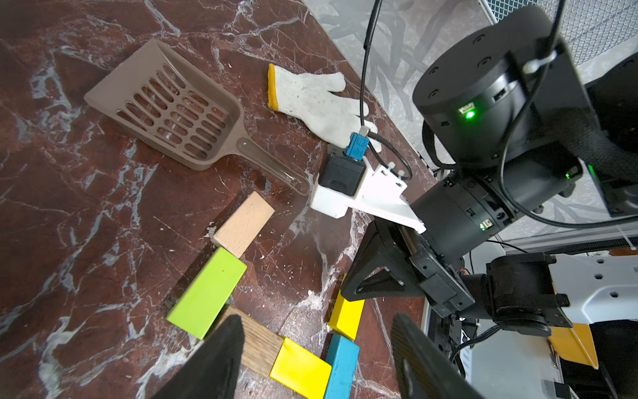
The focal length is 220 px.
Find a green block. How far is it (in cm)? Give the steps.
Pixel: (193, 313)
Endpoints: (192, 282), (224, 303)
Size in pixels = √((224 - 192)² + (303 - 282)²) = 38 px
Actual size ≈ 3.0 cm
Depth = focal length × actual size / size in pixels = 220 × 3.0 / 38 = 17.4 cm
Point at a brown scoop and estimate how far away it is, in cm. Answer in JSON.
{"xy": [178, 111], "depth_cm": 22.2}
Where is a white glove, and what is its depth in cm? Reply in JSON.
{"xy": [300, 96], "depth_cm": 32.2}
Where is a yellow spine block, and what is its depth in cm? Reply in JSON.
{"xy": [346, 313], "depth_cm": 24.9}
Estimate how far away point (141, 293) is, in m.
0.168
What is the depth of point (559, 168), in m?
0.149
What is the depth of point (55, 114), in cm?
17.0
